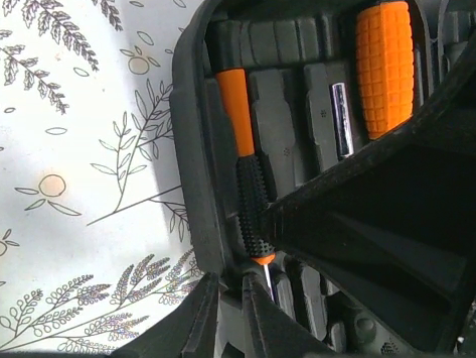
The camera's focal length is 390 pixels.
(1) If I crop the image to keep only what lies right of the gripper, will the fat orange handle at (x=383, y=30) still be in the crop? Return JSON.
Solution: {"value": "yes"}
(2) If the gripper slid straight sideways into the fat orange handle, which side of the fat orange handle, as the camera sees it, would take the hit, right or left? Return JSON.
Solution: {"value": "left"}
